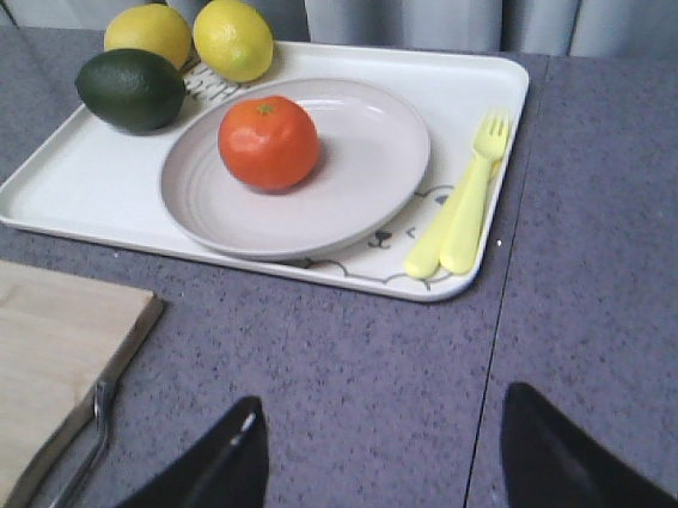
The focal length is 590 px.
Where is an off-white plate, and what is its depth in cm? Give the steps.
Pixel: (365, 178)
Opposite edges: (162, 192), (429, 145)
Size in pixels = sqrt((429 - 162)**2 + (192 - 145)**2) = 271 px
Real size ~ 19.6 cm
Depth = focal length * real size / size in pixels = 590 * 19.6 / 271 = 42.7 cm
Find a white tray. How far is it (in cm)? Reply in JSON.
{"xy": [89, 185], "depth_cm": 46.9}
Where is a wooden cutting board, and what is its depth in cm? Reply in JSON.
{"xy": [73, 331], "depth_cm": 35.8}
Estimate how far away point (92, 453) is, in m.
0.317
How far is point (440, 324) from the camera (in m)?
0.355
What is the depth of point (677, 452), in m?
0.292
